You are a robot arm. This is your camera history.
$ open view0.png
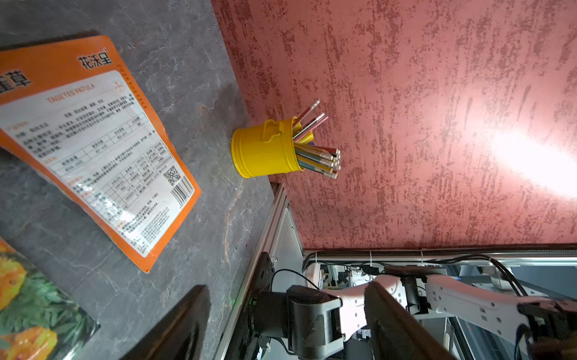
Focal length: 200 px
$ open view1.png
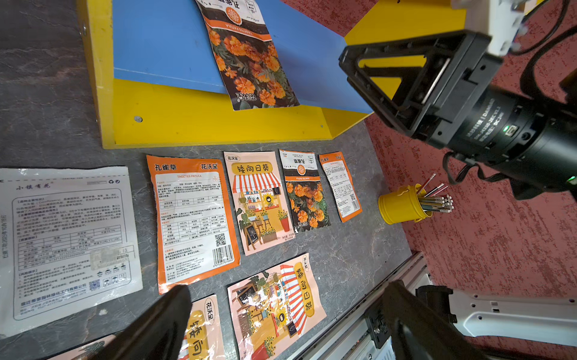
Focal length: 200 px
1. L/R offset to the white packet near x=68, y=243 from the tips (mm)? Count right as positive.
-229
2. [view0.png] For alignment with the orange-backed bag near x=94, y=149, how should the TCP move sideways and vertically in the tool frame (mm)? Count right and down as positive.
-155, -34
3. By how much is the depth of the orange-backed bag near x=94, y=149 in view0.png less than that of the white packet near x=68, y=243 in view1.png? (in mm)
50
